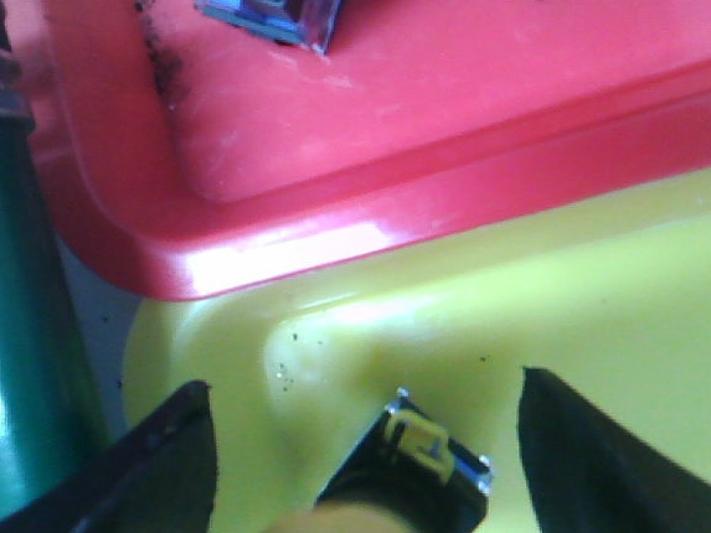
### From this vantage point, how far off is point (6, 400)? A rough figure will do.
approx. 0.11 meters

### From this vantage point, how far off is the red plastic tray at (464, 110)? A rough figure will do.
approx. 0.16 meters

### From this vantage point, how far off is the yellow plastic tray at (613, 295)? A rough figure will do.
approx. 0.15 meters

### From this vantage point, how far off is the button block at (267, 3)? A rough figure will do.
approx. 0.13 meters

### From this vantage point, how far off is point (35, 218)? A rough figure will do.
approx. 0.12 meters

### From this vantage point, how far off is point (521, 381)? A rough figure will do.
approx. 0.16 meters

